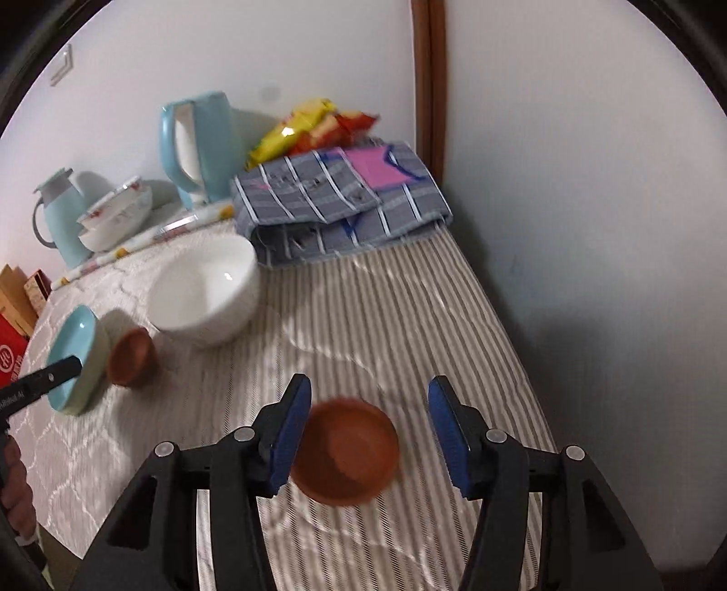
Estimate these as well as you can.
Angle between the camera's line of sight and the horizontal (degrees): 48 degrees
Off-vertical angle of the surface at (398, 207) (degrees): 59 degrees
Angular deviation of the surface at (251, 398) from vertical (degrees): 90 degrees
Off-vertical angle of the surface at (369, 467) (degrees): 74 degrees
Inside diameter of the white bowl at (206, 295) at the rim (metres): 0.116 m
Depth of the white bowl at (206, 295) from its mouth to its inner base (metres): 0.048 m
